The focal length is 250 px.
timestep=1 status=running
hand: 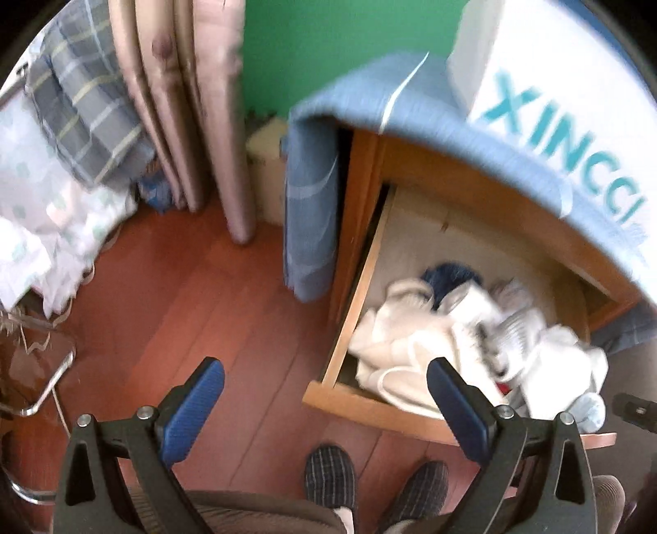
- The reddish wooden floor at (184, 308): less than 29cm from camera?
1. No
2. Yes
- 1. No
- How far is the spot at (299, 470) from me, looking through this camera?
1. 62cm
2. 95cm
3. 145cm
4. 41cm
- 4. 41cm
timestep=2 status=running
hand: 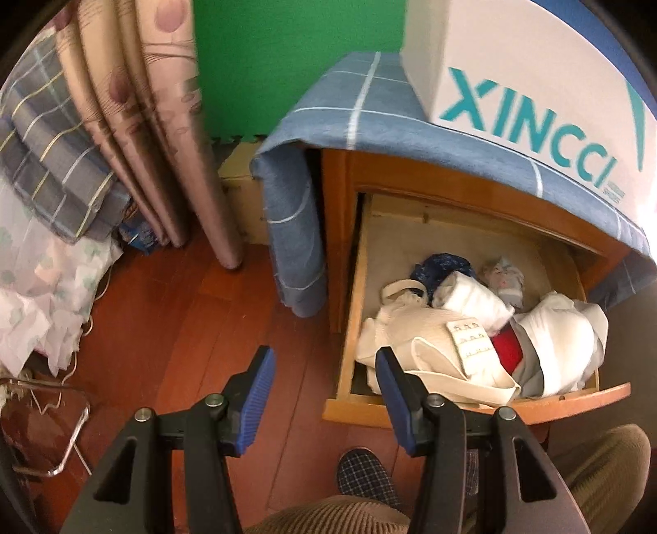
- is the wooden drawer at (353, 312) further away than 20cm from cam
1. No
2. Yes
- 2. Yes
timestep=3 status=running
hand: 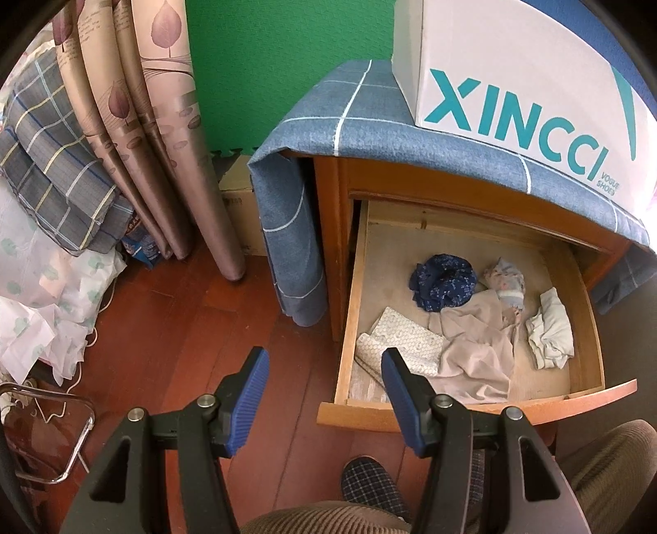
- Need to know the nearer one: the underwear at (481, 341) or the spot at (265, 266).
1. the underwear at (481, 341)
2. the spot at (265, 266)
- 1. the underwear at (481, 341)
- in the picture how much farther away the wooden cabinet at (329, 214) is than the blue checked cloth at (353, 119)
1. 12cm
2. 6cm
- 1. 12cm
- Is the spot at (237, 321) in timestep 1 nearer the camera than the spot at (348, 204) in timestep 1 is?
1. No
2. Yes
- 1. No
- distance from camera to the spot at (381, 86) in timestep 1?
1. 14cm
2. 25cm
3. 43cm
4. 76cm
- 1. 14cm
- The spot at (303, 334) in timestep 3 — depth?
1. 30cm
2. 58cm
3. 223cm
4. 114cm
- 2. 58cm
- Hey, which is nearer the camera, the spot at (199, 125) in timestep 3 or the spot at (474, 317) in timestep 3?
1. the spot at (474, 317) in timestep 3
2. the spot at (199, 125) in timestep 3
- 1. the spot at (474, 317) in timestep 3
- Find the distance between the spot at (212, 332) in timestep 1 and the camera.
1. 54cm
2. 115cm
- 1. 54cm
